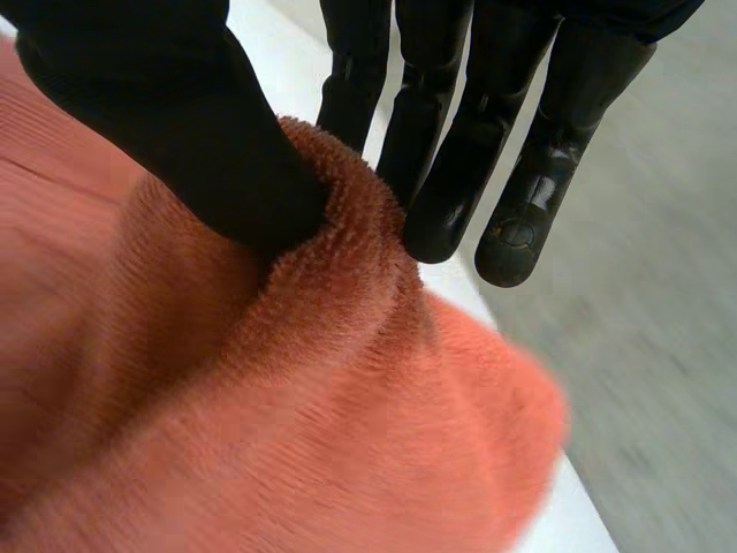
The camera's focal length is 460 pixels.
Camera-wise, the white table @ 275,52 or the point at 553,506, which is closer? the point at 553,506
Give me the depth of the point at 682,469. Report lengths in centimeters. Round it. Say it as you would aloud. fifty-one centimetres
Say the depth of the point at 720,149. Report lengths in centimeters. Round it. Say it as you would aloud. fifty-three centimetres
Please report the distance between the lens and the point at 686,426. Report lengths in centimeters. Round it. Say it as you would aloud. fifty-one centimetres
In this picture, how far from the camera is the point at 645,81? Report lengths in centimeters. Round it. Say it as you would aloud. fifty-eight centimetres
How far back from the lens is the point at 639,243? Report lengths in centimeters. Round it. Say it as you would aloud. fifty-seven centimetres
